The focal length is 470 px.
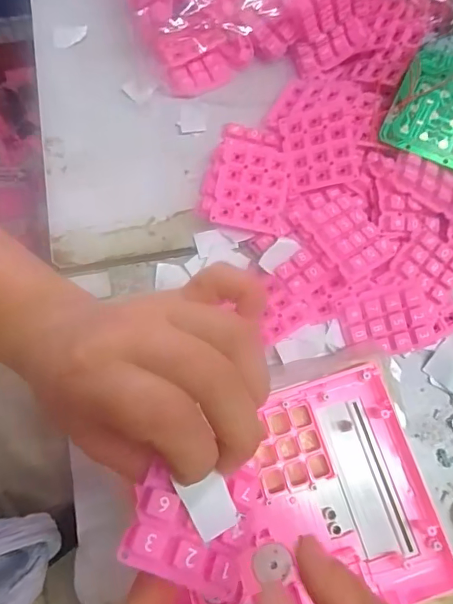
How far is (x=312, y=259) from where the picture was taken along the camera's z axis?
0.332m

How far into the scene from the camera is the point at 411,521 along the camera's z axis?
0.282 m

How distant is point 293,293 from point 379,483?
0.440ft

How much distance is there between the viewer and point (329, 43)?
37.1 centimetres

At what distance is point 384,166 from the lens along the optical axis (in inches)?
13.40

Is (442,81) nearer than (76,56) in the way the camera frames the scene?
Yes

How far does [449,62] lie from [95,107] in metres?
0.271

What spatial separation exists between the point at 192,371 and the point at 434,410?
22.8 centimetres

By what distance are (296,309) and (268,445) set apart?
9.8cm

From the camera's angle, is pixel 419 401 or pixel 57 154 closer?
pixel 419 401

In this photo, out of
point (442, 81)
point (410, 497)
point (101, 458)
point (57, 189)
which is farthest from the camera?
point (57, 189)

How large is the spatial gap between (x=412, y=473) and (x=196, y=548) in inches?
6.55

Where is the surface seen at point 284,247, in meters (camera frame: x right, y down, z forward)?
(0.041, -0.039, 0.334)

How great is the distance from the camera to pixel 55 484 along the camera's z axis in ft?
1.184

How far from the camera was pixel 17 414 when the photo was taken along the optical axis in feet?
1.214

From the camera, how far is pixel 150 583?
18.6 cm

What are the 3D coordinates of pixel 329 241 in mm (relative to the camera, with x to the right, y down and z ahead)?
(71, -42, 321)

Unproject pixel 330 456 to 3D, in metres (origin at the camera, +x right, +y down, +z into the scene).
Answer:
(0.064, 0.095, 0.288)

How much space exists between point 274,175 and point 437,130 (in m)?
0.120

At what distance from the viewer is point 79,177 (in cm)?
36.7

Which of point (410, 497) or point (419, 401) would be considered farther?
point (419, 401)

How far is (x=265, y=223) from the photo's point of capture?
1.103 feet

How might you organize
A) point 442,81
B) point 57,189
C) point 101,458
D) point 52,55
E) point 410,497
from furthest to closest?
point 52,55 > point 57,189 > point 442,81 > point 410,497 > point 101,458
